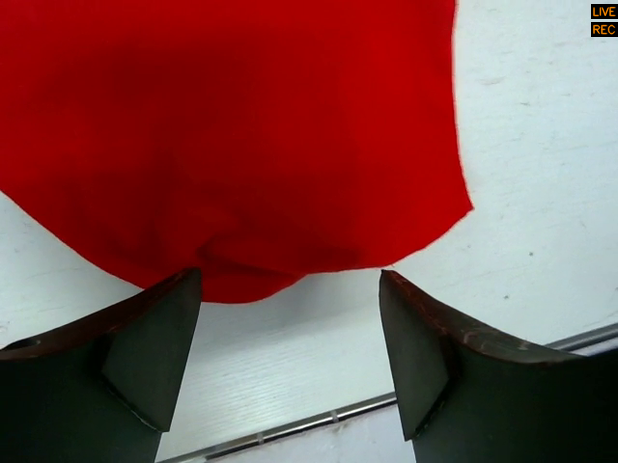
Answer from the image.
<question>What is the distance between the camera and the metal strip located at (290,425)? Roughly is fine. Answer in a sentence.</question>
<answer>The distance from the camera to the metal strip located at (290,425) comes out to 10 inches.</answer>
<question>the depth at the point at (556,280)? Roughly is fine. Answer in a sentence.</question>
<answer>In camera coordinates, the point at (556,280) has a depth of 10 inches.</answer>
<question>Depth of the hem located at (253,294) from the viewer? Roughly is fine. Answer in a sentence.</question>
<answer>The z-distance from the camera to the hem located at (253,294) is 7 inches.</answer>
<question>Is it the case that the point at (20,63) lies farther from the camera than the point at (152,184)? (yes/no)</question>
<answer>No</answer>
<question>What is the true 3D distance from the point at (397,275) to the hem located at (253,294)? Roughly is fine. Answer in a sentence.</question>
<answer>The straight-line distance between the point at (397,275) and the hem located at (253,294) is 3 inches.</answer>
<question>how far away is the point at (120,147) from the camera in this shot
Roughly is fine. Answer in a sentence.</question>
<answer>Along the camera's viewing axis, the point at (120,147) is 5 inches out.</answer>
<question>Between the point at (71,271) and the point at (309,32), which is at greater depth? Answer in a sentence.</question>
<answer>Out of the point at (71,271) and the point at (309,32), the one further from the camera is the point at (71,271).</answer>
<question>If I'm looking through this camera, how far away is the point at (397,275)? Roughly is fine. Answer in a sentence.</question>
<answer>The distance between the lens and the point at (397,275) is 5 inches.</answer>
